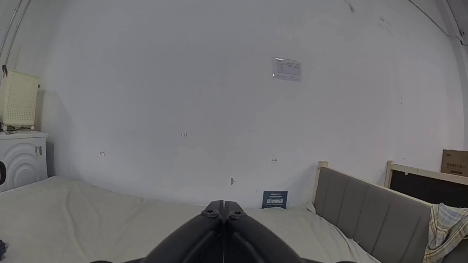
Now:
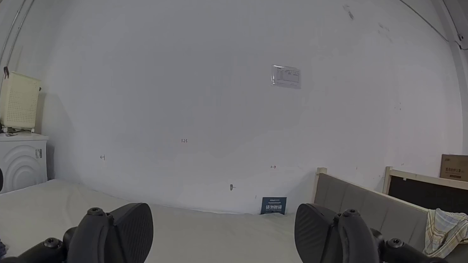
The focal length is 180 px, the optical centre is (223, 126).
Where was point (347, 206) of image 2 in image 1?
[348, 199]
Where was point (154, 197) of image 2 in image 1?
[154, 192]
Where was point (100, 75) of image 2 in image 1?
[99, 70]
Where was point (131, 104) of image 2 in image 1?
[131, 99]
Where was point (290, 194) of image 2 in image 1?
[292, 187]
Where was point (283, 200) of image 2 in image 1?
[284, 193]
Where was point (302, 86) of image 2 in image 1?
[303, 79]
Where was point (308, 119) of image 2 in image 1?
[309, 112]
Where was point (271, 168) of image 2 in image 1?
[272, 162]
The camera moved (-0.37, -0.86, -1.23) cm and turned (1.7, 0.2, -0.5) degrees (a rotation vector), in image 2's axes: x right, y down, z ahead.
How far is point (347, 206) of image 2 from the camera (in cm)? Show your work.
Match in image 1: (348, 199)
Lens distortion: too large to triangulate
Depth by eye ≈ 69.7 cm
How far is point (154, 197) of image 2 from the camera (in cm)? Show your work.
Match in image 1: (154, 192)
Lens distortion: too large to triangulate
Depth by eye ≈ 114.1 cm
